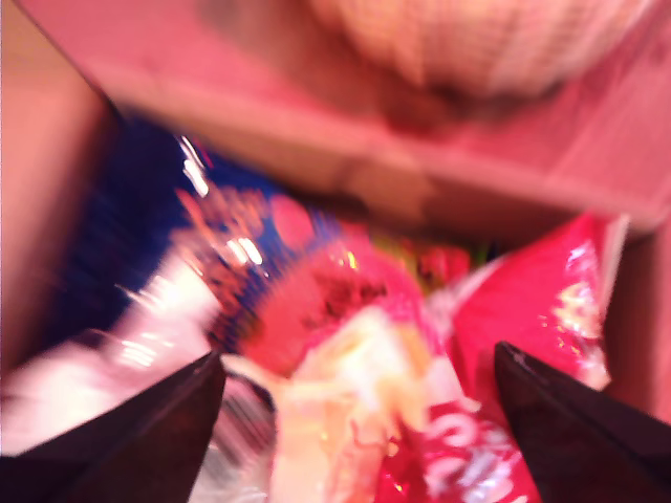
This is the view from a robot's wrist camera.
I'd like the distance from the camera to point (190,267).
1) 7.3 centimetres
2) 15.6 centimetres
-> 2
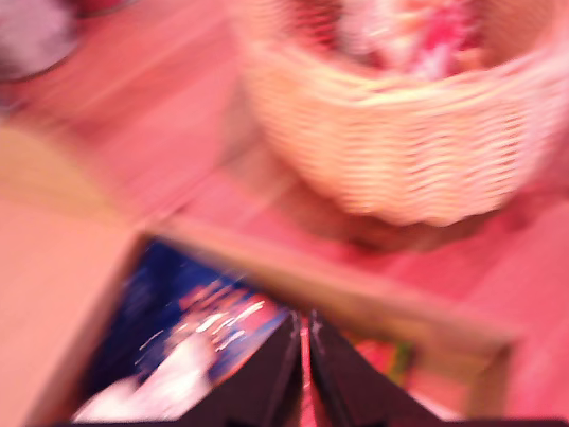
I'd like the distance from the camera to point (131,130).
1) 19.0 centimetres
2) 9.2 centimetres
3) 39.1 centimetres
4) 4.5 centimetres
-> 3
